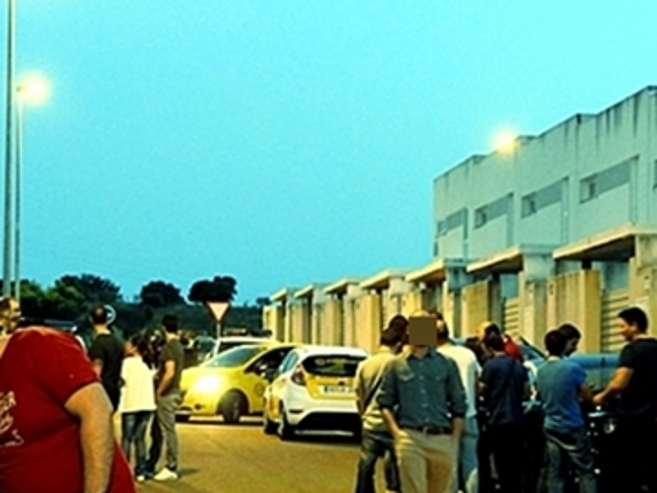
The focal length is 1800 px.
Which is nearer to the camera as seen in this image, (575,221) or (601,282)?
(601,282)

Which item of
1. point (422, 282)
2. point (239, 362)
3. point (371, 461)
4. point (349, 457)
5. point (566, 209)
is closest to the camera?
point (371, 461)

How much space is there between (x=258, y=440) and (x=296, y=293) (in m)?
37.0

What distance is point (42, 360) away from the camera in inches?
247

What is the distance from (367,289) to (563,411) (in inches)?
1389

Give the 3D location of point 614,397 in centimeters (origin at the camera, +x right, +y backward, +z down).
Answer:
(267, -1681, 141)

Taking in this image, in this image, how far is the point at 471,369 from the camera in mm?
17822

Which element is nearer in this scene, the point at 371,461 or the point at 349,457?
the point at 371,461

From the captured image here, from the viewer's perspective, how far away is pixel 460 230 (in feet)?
216

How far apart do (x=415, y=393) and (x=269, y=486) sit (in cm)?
828

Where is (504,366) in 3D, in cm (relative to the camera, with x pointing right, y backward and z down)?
(180, -1832, 122)

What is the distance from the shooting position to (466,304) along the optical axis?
39105mm

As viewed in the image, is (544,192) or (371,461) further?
(544,192)

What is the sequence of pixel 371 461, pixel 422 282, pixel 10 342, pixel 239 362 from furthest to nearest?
1. pixel 422 282
2. pixel 239 362
3. pixel 371 461
4. pixel 10 342

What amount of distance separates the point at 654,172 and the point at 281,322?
27.2 metres

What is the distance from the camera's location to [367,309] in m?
50.4

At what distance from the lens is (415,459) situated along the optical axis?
1312 cm

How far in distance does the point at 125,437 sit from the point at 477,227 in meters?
43.6

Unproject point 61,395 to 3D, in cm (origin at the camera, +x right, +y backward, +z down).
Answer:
(-93, -623, 52)

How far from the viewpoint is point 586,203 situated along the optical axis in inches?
2005

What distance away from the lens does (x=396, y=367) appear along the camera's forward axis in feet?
43.8

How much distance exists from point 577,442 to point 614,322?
11.9 metres

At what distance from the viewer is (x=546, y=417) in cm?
1726
